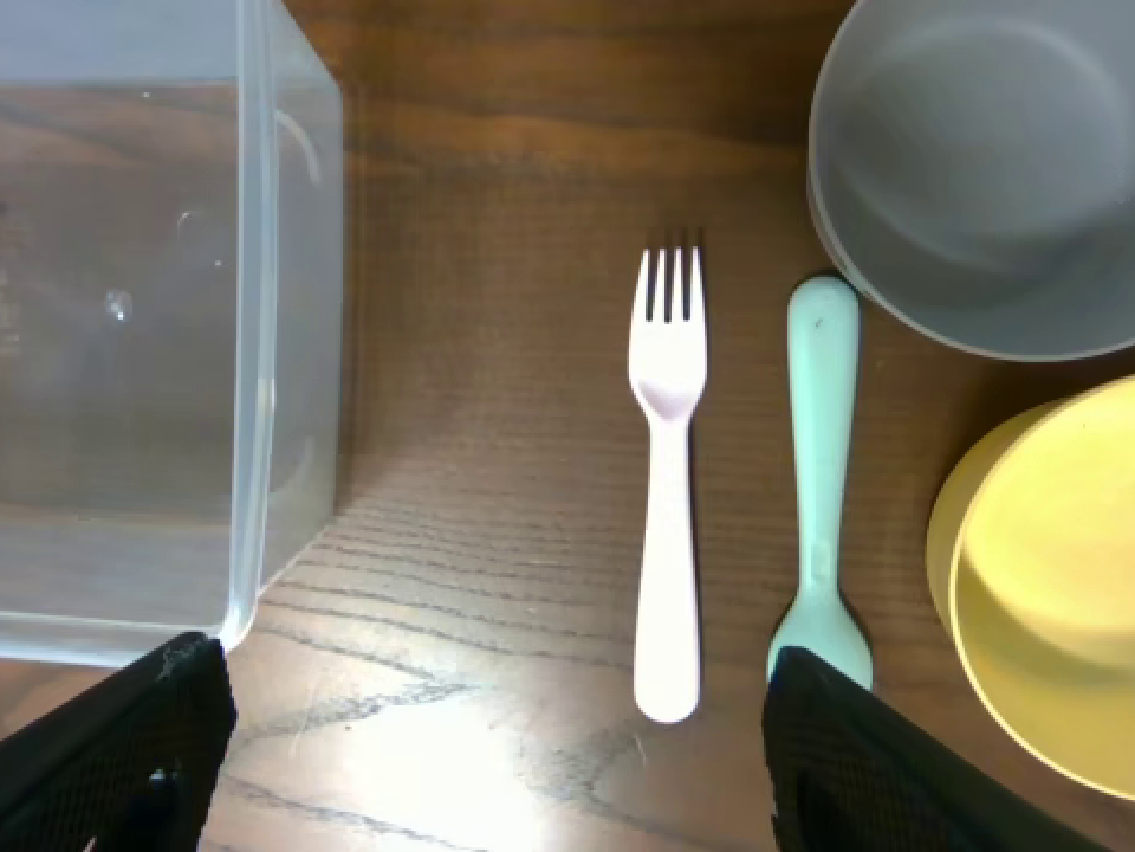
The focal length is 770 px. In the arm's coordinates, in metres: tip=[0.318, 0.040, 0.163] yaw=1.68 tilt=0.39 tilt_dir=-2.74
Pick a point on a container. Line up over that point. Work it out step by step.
Container: at (39, 240)
Spot straight below the gripper: (550, 497)
Offset right in the image ≈ -0.192 m
Offset up in the image ≈ 0.092 m
Image right, in the arm's axes = (cos(yaw), sin(yaw)) = (cos(1.68), sin(1.68)) = (-0.109, 0.994)
Image up, in the arm's axes = (-sin(yaw), cos(yaw)) = (-0.994, -0.109)
Move = offset right × image right + offset up × image up = -0.192 × (-0.109, 0.994) + 0.092 × (-0.994, -0.109) = (-0.071, -0.201) m
Goal = tip + move = (0.318, 0.040) + (-0.071, -0.201) = (0.247, -0.161) m
Length of the move = √((-0.071)² + (-0.201)²) = 0.213 m
Lined up to begin with (within 0.02 m)? 0.213 ≥ 0.02, so no
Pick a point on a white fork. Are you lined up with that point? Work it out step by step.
White fork: at (670, 363)
Spot straight below the gripper: (550, 497)
Offset right in the image ≈ 0.039 m
Offset up in the image ≈ 0.046 m
Image right, in the arm's axes = (cos(yaw), sin(yaw)) = (cos(1.68), sin(1.68)) = (-0.109, 0.994)
Image up, in the arm's axes = (-sin(yaw), cos(yaw)) = (-0.994, -0.109)
Move = offset right × image right + offset up × image up = 0.039 × (-0.109, 0.994) + 0.046 × (-0.994, -0.109) = (-0.050, 0.034) m
Goal = tip + move = (0.318, 0.040) + (-0.050, 0.034) = (0.268, 0.074) m
Length of the move = √((-0.050)² + 0.034²) = 0.060 m
Lined up (within 0.02 m)? 0.060 ≥ 0.02, so no
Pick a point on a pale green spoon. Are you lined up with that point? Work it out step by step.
Pale green spoon: at (816, 628)
Spot straight below the gripper: (550, 497)
Offset right in the image ≈ 0.090 m
Offset up in the image ≈ -0.042 m
Image right, in the arm's axes = (cos(yaw), sin(yaw)) = (cos(1.68), sin(1.68)) = (-0.109, 0.994)
Image up, in the arm's axes = (-sin(yaw), cos(yaw)) = (-0.994, -0.109)
Move = offset right × image right + offset up × image up = 0.090 × (-0.109, 0.994) + (-0.042) × (-0.994, -0.109) = (0.032, 0.094) m
Goal = tip + move = (0.318, 0.040) + (0.032, 0.094) = (0.350, 0.134) m
Length of the move = √(0.032² + 0.094²) = 0.099 m
Lined up (within 0.02 m)? 0.099 ≥ 0.02, so no
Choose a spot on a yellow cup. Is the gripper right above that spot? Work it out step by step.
Yellow cup: at (1091, 519)
Spot straight below the gripper: (550, 497)
Offset right in the image ≈ 0.175 m
Offset up in the image ≈ -0.003 m
Image right, in the arm's axes = (cos(yaw), sin(yaw)) = (cos(1.68), sin(1.68)) = (-0.109, 0.994)
Image up, in the arm's axes = (-sin(yaw), cos(yaw)) = (-0.994, -0.109)
Move = offset right × image right + offset up × image up = 0.175 × (-0.109, 0.994) + (-0.003) × (-0.994, -0.109) = (-0.016, 0.174) m
Goal = tip + move = (0.318, 0.040) + (-0.016, 0.174) = (0.302, 0.214) m
Length of the move = √((-0.016)² + 0.174²) = 0.175 m
Lined up (within 0.02 m)? 0.175 ≥ 0.02, so no
